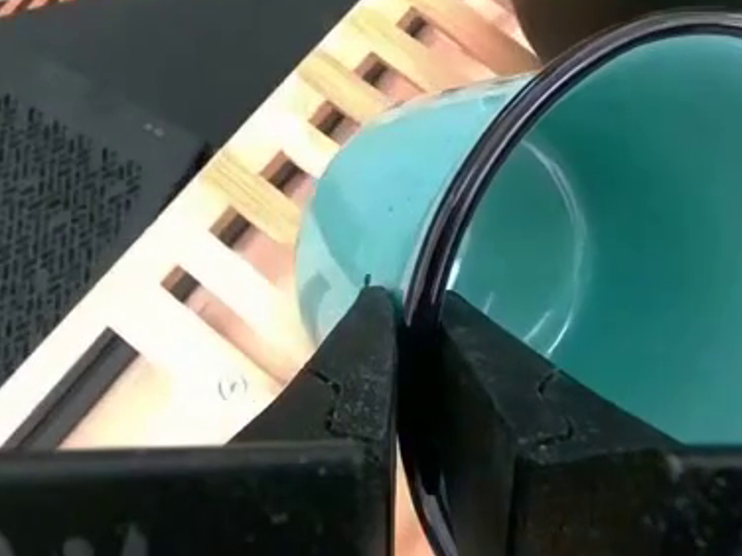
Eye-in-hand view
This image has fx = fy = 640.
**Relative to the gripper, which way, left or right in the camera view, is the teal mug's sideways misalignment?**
Right.

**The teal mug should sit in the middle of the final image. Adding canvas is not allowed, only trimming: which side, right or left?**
Left.

